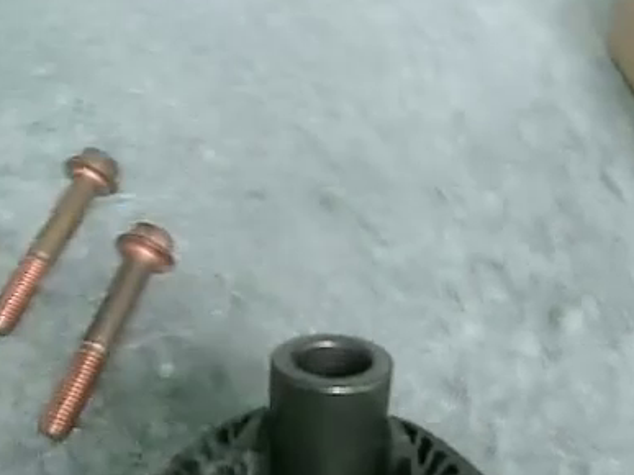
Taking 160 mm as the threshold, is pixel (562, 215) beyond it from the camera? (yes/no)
yes
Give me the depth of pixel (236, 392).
227 mm
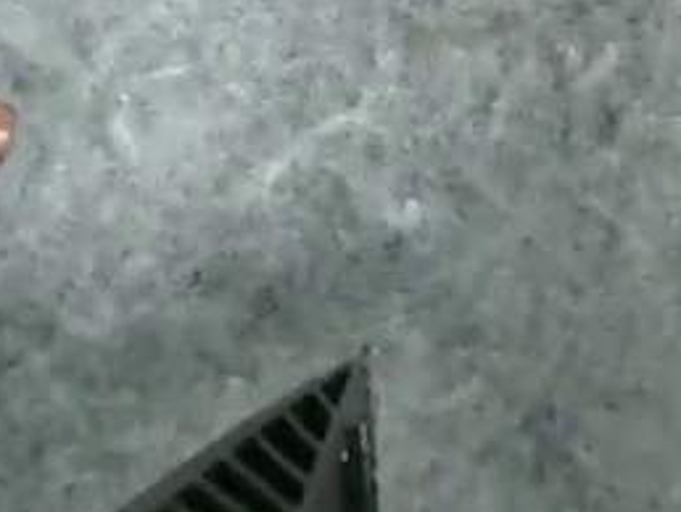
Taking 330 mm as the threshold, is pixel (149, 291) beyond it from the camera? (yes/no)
no
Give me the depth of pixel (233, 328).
173 mm
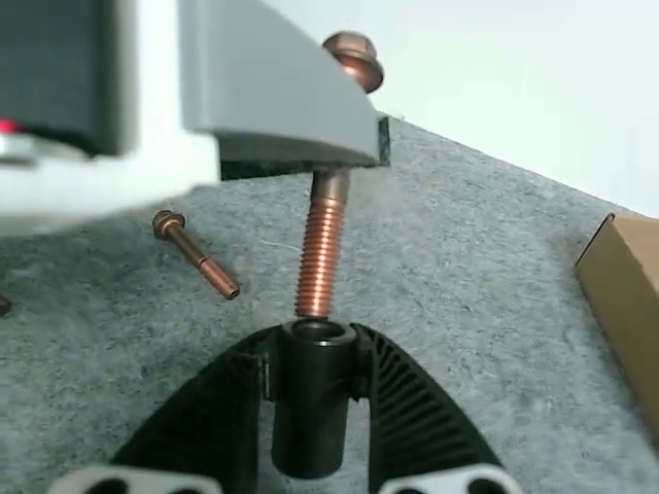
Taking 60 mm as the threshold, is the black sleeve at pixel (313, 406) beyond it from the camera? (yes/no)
yes
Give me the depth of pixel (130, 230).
296 mm
